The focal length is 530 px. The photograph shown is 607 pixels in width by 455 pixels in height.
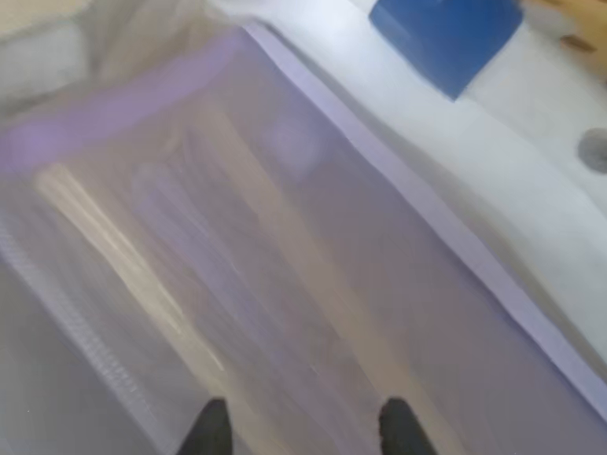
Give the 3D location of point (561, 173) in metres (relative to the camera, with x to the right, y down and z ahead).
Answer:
(0.087, -0.018, 0.179)

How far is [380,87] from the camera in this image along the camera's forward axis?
18.2 centimetres

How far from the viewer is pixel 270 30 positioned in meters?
0.18

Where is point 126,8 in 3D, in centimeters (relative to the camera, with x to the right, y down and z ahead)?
(-4.7, -5.4, 13.2)

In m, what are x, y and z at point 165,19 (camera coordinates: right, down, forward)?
(-0.044, -0.062, 0.160)

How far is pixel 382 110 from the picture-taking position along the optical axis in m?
0.19

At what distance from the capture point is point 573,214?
0.612ft

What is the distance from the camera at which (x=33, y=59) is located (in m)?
0.11

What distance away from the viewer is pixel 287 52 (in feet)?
0.61

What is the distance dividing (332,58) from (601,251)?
0.11 metres

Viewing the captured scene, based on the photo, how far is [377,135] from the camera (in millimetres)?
192

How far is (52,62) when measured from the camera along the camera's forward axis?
118mm

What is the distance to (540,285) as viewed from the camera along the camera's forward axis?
209mm
